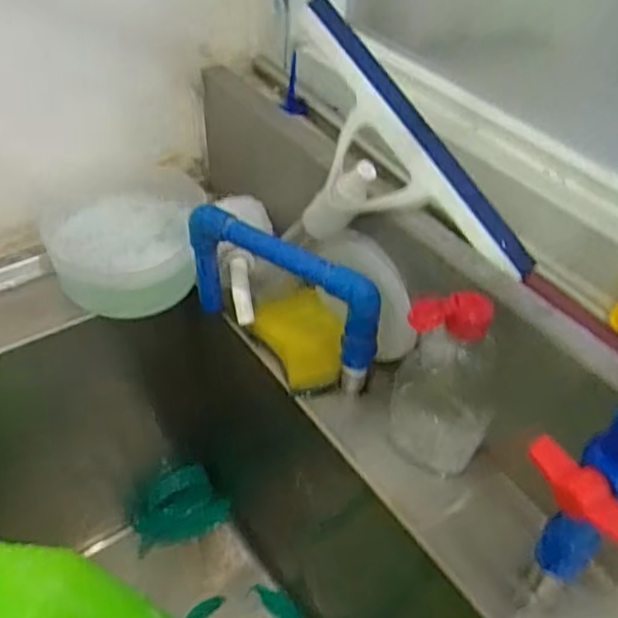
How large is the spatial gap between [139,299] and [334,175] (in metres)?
0.22

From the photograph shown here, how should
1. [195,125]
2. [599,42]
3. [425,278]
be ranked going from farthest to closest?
1. [599,42]
2. [195,125]
3. [425,278]

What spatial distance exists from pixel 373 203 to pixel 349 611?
21.14 inches

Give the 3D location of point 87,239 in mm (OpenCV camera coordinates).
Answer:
(-206, -65, 612)

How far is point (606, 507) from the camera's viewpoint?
322mm

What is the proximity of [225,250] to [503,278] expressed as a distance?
0.27 metres

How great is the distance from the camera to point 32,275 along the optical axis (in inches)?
25.11

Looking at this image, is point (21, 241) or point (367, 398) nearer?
point (367, 398)

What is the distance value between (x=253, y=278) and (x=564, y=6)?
0.51m

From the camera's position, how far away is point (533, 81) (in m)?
0.83

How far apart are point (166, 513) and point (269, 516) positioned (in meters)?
0.14

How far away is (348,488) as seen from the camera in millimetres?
855

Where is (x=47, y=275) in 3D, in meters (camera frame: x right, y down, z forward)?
(-0.255, -0.032, 0.640)

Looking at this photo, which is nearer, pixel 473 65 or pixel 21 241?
pixel 21 241

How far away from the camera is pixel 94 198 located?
650mm

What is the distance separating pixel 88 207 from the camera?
64.7cm

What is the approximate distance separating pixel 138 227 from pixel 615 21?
0.60 metres

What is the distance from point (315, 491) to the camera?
0.86m

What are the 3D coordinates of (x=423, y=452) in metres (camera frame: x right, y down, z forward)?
(0.088, 0.111, 0.506)

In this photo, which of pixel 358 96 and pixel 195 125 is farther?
pixel 195 125

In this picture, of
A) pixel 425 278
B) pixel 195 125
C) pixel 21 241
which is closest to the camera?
pixel 425 278

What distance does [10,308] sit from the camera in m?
0.61

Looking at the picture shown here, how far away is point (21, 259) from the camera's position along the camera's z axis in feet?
2.10
